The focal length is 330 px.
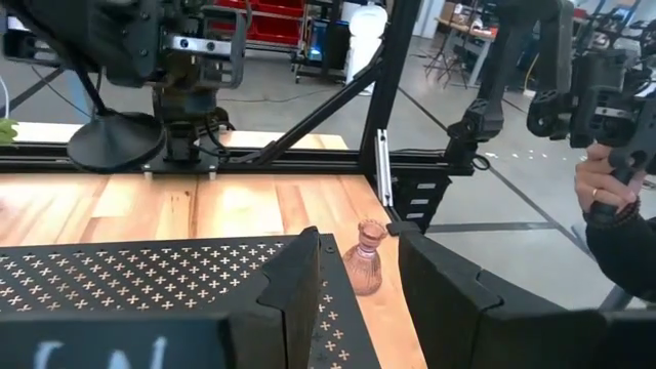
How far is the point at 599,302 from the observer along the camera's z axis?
165.7 centimetres

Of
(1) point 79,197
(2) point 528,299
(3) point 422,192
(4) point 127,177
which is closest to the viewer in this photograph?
(2) point 528,299

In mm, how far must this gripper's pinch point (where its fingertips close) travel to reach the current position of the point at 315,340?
157

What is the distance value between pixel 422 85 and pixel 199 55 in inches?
174.84

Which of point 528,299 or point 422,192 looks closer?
point 528,299

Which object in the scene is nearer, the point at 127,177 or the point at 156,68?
the point at 156,68

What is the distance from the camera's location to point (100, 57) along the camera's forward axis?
0.22 m

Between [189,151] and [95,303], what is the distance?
1.306ft

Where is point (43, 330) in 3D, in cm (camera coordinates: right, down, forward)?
(-3.0, 1.5, 3.4)

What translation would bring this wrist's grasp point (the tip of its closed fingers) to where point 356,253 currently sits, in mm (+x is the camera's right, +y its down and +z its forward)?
(24, 69, 336)

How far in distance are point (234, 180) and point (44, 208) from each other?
0.28 metres

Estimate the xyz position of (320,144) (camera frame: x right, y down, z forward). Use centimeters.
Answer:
(-2.4, -10.2, 77.8)

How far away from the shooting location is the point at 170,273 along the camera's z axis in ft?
0.86

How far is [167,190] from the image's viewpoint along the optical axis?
554 millimetres

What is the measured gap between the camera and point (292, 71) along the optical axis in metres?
3.96

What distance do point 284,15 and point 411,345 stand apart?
3.96 meters

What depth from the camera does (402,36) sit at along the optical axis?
0.55 metres

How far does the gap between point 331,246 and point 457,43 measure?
539.6cm

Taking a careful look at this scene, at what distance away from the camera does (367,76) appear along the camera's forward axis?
1.931 ft

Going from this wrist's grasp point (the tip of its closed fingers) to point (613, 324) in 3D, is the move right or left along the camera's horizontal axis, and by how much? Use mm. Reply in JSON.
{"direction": "right", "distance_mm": 20}

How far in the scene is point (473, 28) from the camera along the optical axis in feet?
15.06

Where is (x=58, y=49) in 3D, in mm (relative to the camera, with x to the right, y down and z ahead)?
(-186, -94, 225)

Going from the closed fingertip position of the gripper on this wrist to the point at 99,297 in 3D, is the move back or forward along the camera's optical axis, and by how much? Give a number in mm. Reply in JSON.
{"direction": "forward", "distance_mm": 123}

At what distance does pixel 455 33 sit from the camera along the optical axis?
484.5 cm

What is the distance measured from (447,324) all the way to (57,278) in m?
0.28

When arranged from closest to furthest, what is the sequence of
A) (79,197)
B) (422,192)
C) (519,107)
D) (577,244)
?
(79,197) < (422,192) < (577,244) < (519,107)

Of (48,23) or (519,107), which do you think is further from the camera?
(519,107)
